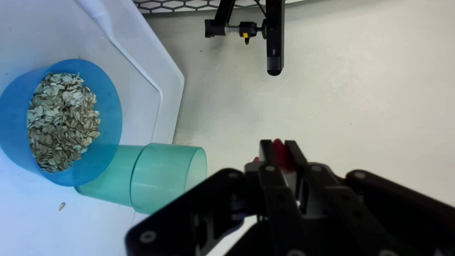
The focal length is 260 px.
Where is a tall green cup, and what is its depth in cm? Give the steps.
Pixel: (155, 171)
Endpoints: (138, 211), (143, 146)
Apparent size = √((143 − 138)² + (211 − 146)²) = 65 px
Physical size ≈ 7.0 cm
Depth = focal length × physical size / apparent size = 260 × 7.0 / 65 = 28.0 cm
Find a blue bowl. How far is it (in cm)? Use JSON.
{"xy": [87, 167], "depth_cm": 27.5}
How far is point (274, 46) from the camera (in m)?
0.482
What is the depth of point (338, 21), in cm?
66.7
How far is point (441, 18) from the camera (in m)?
0.624
